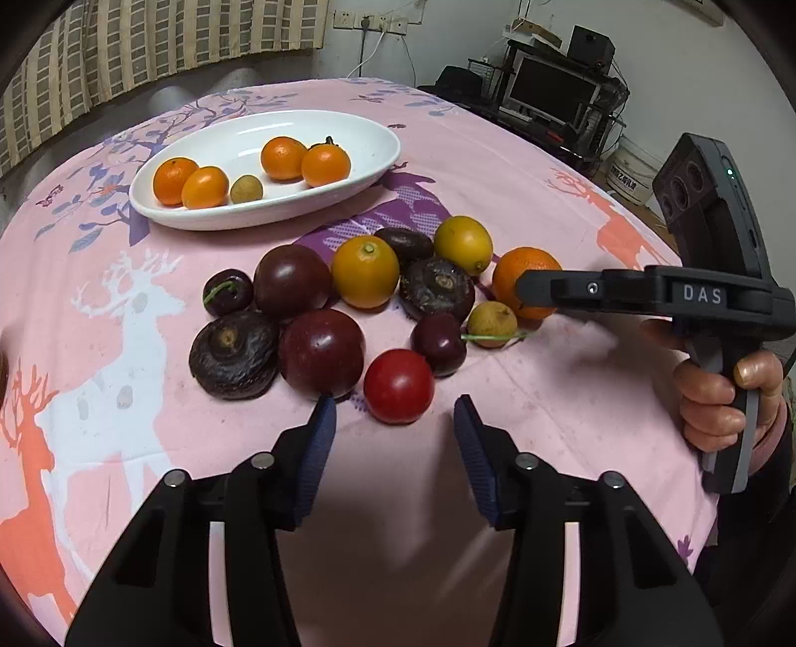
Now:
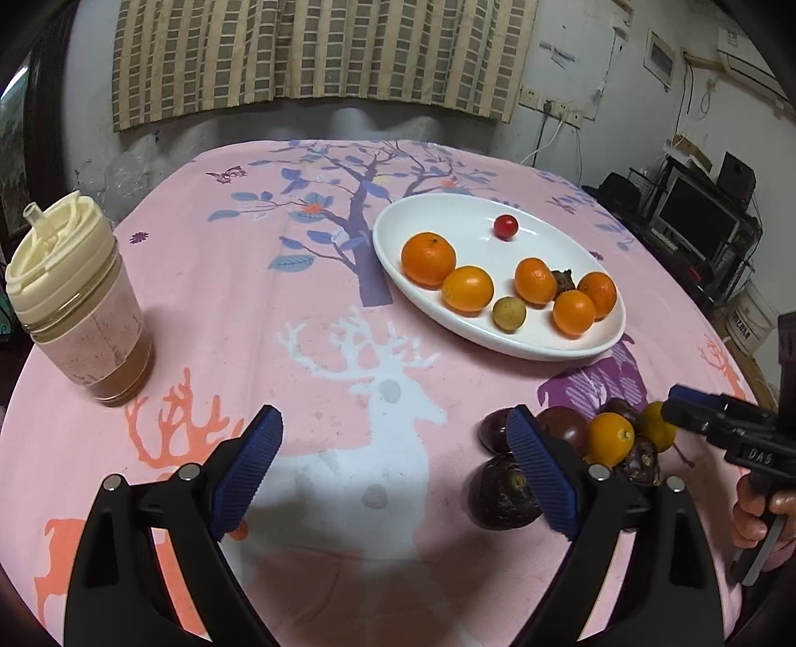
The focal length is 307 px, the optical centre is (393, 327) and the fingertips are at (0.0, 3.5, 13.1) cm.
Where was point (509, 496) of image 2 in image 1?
[214, 355]
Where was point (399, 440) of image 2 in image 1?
[143, 340]
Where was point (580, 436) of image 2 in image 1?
[303, 270]
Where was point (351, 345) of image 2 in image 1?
[115, 280]
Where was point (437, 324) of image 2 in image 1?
[180, 230]
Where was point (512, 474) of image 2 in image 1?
[221, 332]
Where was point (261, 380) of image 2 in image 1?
[59, 339]
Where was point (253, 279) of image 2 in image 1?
[59, 267]
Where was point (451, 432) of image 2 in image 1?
[188, 317]
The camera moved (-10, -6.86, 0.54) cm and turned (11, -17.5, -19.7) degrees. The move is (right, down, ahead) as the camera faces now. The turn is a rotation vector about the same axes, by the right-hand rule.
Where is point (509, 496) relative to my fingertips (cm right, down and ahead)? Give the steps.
Same point in image 1: (214, 355)
Lens distortion: too large to triangulate
Estimated depth ≈ 12.7 cm
Right of the camera ≈ 5.7 cm
Down from the camera ≈ 8.3 cm
Offset = (right, down, depth) - fingertips = (5.7, 8.3, 12.7) - (0.0, 3.5, 13.1) = (5.7, 4.8, -0.4) cm
Between the fingers? no
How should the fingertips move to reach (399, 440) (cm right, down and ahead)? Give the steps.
Same point in image 1: (143, 340)
Lens distortion: too large to triangulate
Estimated depth ≈ 16.4 cm
Right of the camera ≈ 0.3 cm
Down from the camera ≈ 6.3 cm
Offset = (right, down, depth) - fingertips = (0.3, 6.3, 16.4) - (0.0, 3.5, 13.1) = (0.3, 2.8, 3.3) cm
Between the fingers? no
